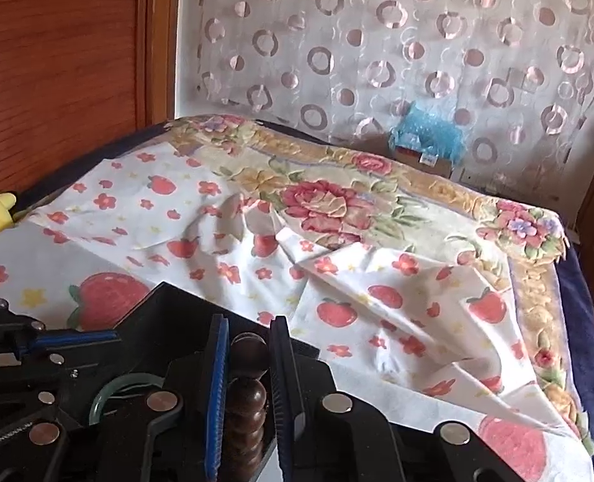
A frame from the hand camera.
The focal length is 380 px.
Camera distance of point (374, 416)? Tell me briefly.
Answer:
7.4 centimeters.
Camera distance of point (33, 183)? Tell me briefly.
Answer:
85.5 centimeters.
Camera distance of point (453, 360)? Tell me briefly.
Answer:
60.5 centimeters.
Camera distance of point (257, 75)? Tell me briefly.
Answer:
197.3 centimeters.
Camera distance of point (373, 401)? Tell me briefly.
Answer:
27.5 centimeters.
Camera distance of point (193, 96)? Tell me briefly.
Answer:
214.9 centimeters.
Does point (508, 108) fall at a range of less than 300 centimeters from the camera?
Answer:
yes
